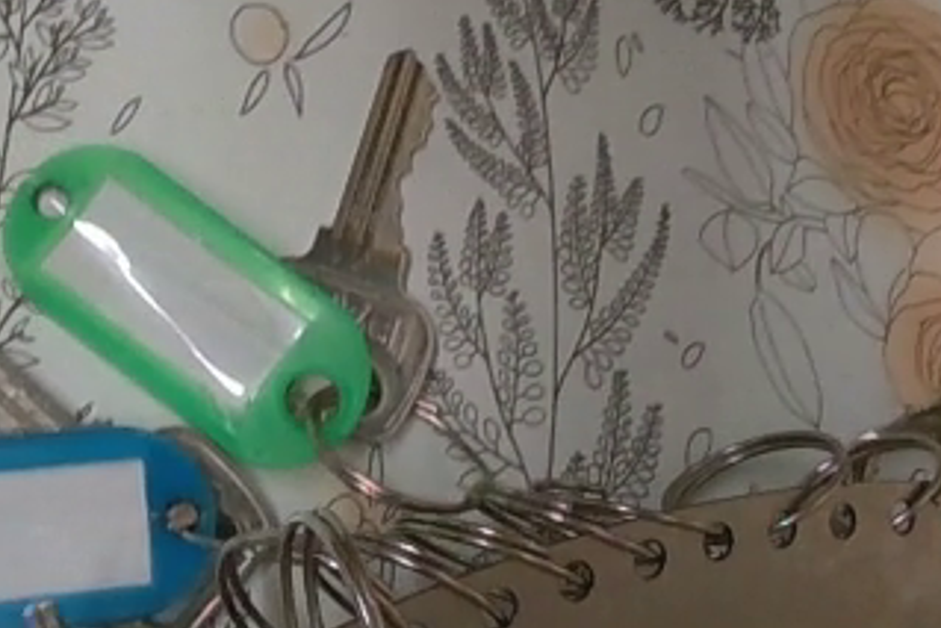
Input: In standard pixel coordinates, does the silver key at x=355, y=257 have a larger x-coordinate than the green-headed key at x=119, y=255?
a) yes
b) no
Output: a) yes
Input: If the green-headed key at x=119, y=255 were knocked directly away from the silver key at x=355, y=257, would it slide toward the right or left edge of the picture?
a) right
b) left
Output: b) left
